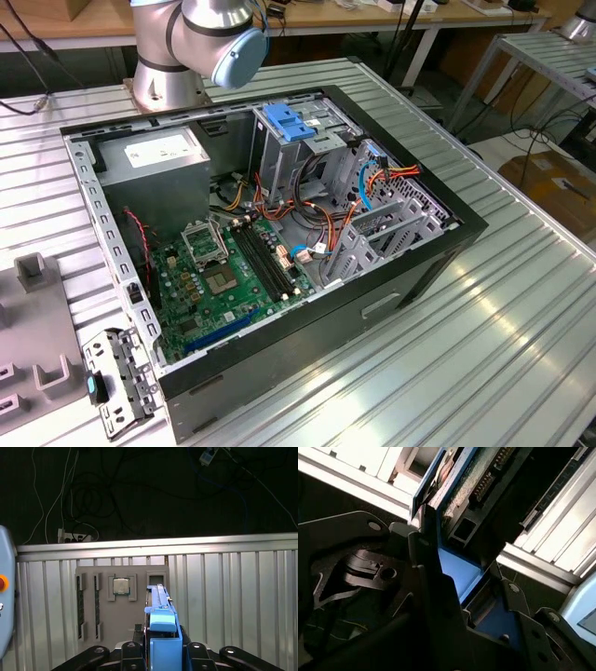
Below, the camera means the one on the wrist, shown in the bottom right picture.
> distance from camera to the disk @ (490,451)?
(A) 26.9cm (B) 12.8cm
(B)
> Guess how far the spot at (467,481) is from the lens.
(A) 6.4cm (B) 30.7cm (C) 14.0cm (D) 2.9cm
(C)
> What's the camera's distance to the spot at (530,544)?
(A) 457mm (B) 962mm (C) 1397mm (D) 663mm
(A)
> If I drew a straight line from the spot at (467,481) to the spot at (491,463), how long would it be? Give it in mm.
19mm.
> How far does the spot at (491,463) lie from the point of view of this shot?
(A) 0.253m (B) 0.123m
(B)
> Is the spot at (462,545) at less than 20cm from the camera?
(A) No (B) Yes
(B)
